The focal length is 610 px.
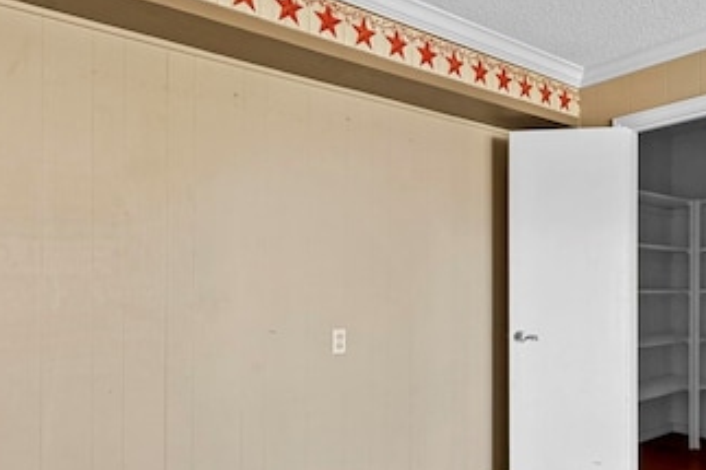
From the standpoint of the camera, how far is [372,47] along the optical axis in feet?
9.09

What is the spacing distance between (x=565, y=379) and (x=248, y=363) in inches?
69.5

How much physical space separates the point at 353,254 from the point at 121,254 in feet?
3.54

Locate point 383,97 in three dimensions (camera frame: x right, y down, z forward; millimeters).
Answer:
(167, -686, 3141)

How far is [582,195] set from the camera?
330 cm

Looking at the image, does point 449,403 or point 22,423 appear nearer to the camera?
point 22,423

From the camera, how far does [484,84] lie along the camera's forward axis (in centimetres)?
320

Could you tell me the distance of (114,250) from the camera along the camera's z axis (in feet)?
7.62

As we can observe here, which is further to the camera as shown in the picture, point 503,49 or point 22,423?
point 503,49

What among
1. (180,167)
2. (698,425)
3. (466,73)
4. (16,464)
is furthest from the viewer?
(698,425)

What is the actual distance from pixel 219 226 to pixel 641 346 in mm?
3213

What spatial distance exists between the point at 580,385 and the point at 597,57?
1.83 metres

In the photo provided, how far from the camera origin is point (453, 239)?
3388 mm

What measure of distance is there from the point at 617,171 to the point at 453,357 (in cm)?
135

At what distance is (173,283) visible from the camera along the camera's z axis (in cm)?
245

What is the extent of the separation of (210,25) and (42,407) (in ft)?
4.92

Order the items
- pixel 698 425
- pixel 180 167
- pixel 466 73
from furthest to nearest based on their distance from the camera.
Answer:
pixel 698 425 > pixel 466 73 > pixel 180 167

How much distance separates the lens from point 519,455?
3.27m

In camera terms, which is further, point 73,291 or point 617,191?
point 617,191

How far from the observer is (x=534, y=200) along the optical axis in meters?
3.37

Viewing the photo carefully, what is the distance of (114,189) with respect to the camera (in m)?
2.34

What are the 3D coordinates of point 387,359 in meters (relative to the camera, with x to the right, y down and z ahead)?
(0.19, 0.64, 3.07)

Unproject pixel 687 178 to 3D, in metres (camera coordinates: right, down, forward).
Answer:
(2.72, -0.45, 4.80)
